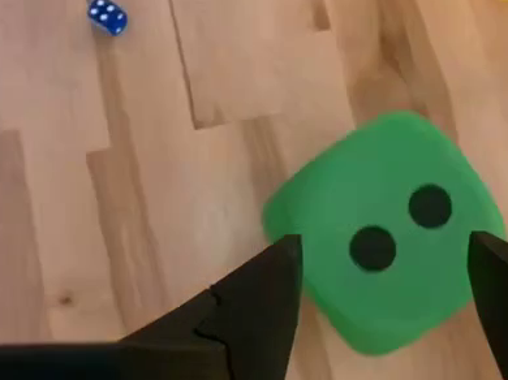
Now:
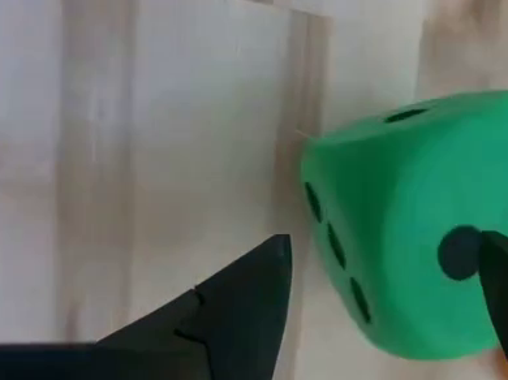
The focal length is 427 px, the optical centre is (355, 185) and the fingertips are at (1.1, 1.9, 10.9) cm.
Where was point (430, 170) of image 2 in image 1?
[322, 196]
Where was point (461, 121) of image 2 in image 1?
[339, 149]
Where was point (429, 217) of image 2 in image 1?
[332, 231]
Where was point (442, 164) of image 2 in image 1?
[330, 189]
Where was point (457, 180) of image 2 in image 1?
[348, 196]
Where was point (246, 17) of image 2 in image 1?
[210, 138]
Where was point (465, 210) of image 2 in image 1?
[364, 214]
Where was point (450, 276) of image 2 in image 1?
[369, 270]
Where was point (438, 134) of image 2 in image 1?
[322, 169]
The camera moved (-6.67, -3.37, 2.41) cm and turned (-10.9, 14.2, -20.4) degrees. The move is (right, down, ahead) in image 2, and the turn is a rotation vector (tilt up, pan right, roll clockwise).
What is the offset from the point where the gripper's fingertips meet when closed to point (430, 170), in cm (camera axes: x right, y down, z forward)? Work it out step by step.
Same point in image 1: (322, 196)
Lens distortion: small
Corrected for the turn = (322, 196) rotated by (10.9, -14.2, 20.4) degrees = (225, 81)
Shift in x = 225 − 430 = -205 px
Pixels from centre = 225 − 355 = -130 px
Depth = (focal length × move right − pixels from centre × move ahead) ÷ shift = (427 × (-6.67) − (-130) × 2.41) ÷ (-205) = (-2848.09 − (-313.3)) ÷ (-205) = -2534.79 ÷ (-205) = 12.4 cm
Right of the camera = (x − centre x) × depth ÷ focal length = (430 − 355) × 12.4 ÷ 427 = 2.2 cm
Down from the camera = (y − centre y) × depth ÷ focal length = (170 − 185) × 12.4 ÷ 427 = -0.4 cm
From the fingertips = (right, down, depth) − fingertips = (2.2, -0.4, 12.4) − (1.1, 1.9, 10.9) = (1.1, -2.3, 1.5) cm
Is that point where the fingertips would close? no
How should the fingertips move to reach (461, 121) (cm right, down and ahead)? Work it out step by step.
Same point in image 1: (339, 149)
Lens distortion: small
Corrected for the turn = (339, 149) rotated by (10.9, -14.2, 20.4) degrees = (259, 40)
Shift in x = 259 − 461 = -202 px
Pixels from centre = 259 − 355 = -96 px
Depth = (focal length × move right − pixels from centre × move ahead) ÷ shift = (427 × (-6.67) − (-96) × 2.41) ÷ (-202) = (-2848.09 − (-231.36)) ÷ (-202) = -2616.73 ÷ (-202) = 13.0 cm
Right of the camera = (x − centre x) × depth ÷ focal length = (461 − 355) × 13.0 ÷ 427 = 3.2 cm
Down from the camera = (y − centre y) × depth ÷ focal length = (121 − 185) × 13.0 ÷ 427 = -1.9 cm
From the fingertips = (right, down, depth) − fingertips = (3.2, -1.9, 13.0) − (1.1, 1.9, 10.9) = (2.1, -3.8, 2.1) cm
Is that point where the fingertips would close? no
